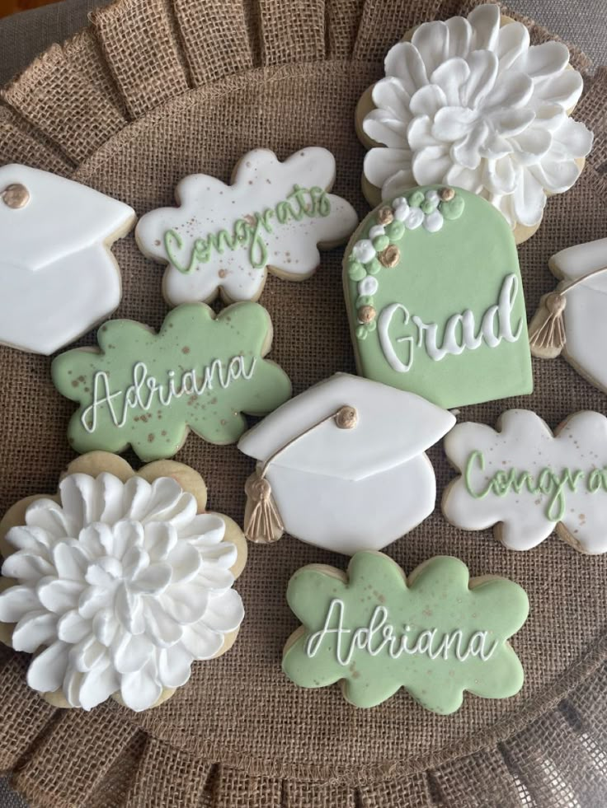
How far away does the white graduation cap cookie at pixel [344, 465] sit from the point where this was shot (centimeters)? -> 45.3 cm from the camera.
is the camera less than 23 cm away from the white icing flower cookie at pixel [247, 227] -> nope
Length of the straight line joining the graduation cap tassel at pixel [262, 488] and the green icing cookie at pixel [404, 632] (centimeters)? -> It's about 7.9 cm.
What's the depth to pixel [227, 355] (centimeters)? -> Around 45.5 cm.
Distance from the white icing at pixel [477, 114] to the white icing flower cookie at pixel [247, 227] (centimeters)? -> Looks like 10.0 cm.
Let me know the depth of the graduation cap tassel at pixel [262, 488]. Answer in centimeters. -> Roughly 45.0 cm from the viewpoint.
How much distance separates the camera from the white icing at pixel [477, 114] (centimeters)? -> Somewhere near 45.2 cm.
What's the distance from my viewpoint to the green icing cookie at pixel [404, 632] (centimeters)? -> The green icing cookie at pixel [404, 632] sits about 45.3 cm away.
